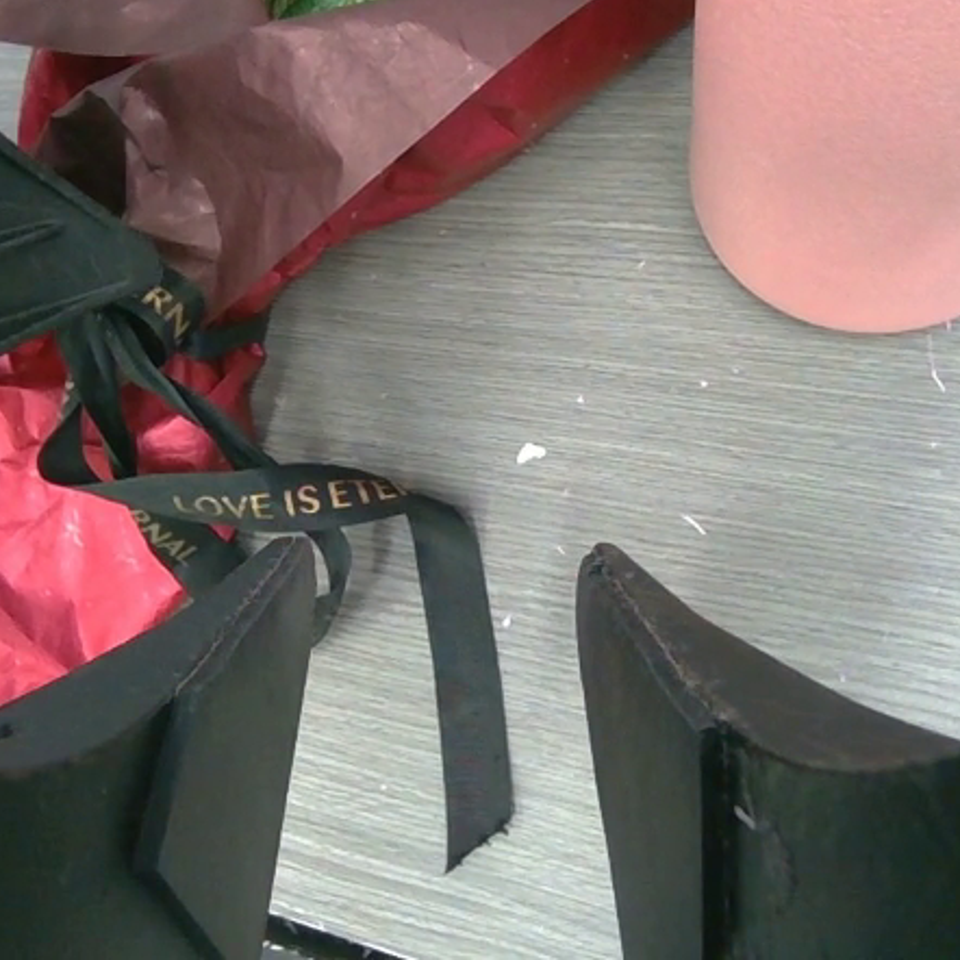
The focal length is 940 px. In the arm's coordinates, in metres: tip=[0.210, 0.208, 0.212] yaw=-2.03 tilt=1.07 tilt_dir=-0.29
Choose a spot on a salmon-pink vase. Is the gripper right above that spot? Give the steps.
Salmon-pink vase: pixel (945, 59)
Where the gripper would land: (610, 591)
Offset right in the image ≈ 0.085 m
Offset up in the image ≈ 0.089 m
Image right, in the arm's axes = (cos(yaw), sin(yaw)) = (cos(-2.03), sin(-2.03)) = (-0.443, -0.896)
Image up, in the arm's axes = (-sin(yaw), cos(yaw)) = (0.896, -0.443)
Move = offset right · image right + offset up · image up = 0.085 · (-0.443, -0.896) + 0.089 · (0.896, -0.443) = (0.042, -0.116) m
Goal = tip + move = (0.210, 0.208) + (0.042, -0.116) = (0.252, 0.092) m
Length of the move = √(0.042² + (-0.116)²) = 0.123 m
Lined up (within 0.02 m)? 0.123 ≥ 0.02, so no
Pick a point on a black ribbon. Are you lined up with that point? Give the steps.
Black ribbon: pixel (261, 498)
Where the gripper would land: (610, 591)
Offset right in the image ≈ -0.106 m
Offset up in the image ≈ 0.030 m
Image right, in the arm's axes = (cos(yaw), sin(yaw)) = (cos(-2.03), sin(-2.03)) = (-0.443, -0.896)
Image up, in the arm's axes = (-sin(yaw), cos(yaw)) = (0.896, -0.443)
Move = offset right · image right + offset up · image up = -0.106 · (-0.443, -0.896) + 0.030 · (0.896, -0.443) = (0.074, 0.082) m
Goal = tip + move = (0.210, 0.208) + (0.074, 0.082) = (0.284, 0.290) m
Length of the move = √(0.074² + 0.082²) = 0.110 m
Lined up (within 0.02 m)? 0.110 ≥ 0.02, so no
